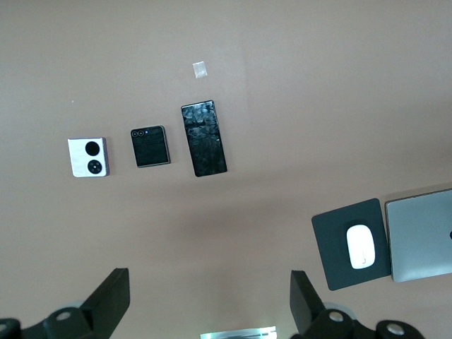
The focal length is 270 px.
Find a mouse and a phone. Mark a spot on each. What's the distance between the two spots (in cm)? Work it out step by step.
Mouse: at (360, 239), depth ~ 62.8 cm
Phone: at (200, 116), depth ~ 58.3 cm
Gap across the image ~ 45.7 cm
Depth gap = 62.8 - 58.3 = 4.5 cm
Straight-line distance = sqrt(gap across the image**2 + depth gap**2) = sqrt(45.7**2 + 4.5**2) = 45.9 cm
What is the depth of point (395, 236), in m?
0.636
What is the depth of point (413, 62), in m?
0.565
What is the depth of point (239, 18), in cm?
54.7
